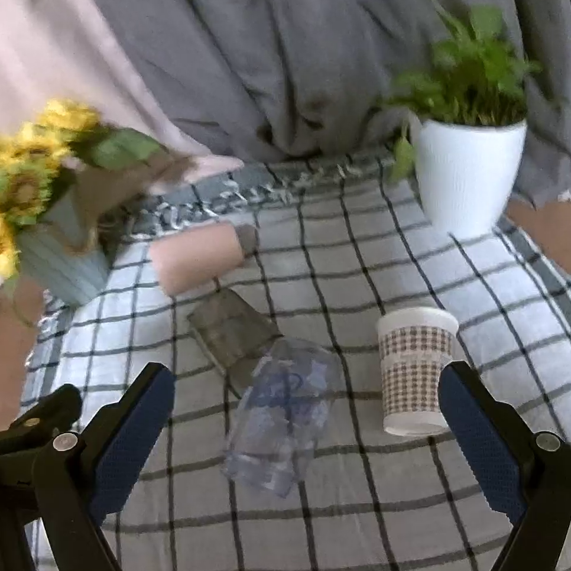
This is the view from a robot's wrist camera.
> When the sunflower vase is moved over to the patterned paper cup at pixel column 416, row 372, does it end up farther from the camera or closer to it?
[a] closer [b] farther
a
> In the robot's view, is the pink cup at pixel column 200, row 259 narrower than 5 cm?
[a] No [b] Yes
a
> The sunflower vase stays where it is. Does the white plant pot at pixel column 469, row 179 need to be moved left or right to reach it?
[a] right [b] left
b
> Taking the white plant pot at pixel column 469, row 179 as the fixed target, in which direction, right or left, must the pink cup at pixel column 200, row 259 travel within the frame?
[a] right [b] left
a
